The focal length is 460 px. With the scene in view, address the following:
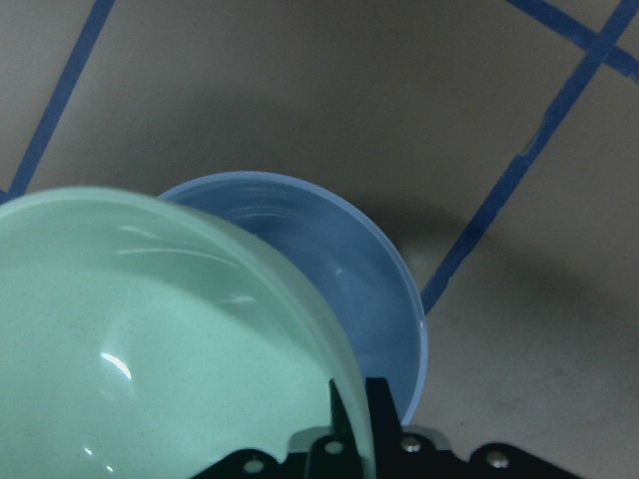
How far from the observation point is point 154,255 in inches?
6.62

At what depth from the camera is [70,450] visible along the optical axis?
176 millimetres

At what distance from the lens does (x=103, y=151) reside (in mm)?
265

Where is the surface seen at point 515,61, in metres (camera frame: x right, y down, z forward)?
(0.100, -0.093, 0.238)

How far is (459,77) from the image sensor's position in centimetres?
24.2

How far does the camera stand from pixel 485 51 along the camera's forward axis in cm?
23.9

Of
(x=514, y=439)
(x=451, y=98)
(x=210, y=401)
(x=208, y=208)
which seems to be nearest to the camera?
(x=210, y=401)

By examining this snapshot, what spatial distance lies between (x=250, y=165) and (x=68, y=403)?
0.145m

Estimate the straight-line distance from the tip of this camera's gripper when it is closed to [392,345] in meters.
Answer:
0.062

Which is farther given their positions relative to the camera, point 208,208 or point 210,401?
point 208,208

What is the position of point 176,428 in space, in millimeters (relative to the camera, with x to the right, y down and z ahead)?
(-57, 73, 181)

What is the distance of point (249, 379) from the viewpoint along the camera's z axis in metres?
0.177

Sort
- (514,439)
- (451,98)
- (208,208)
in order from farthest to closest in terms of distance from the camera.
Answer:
(514,439)
(451,98)
(208,208)

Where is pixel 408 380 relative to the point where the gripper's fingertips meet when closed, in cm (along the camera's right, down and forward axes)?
(2.5, 0.3, 3.9)

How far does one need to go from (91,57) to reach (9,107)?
2.29 inches

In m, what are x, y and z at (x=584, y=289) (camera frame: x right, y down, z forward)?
(0.143, 0.027, 0.252)

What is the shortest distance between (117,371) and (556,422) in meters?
0.237

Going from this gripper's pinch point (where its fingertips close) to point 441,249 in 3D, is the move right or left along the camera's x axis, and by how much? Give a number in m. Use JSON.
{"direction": "right", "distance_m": 0.054}

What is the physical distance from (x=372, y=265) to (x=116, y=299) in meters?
0.114

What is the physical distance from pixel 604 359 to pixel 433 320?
0.097 m

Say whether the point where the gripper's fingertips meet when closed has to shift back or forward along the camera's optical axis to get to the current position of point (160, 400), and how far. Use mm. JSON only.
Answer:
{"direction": "forward", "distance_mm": 21}

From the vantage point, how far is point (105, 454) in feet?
0.590

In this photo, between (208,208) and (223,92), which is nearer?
(208,208)

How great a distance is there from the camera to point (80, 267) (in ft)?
0.533

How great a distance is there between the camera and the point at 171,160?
262mm

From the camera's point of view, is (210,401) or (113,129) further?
(113,129)

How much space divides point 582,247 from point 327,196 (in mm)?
150
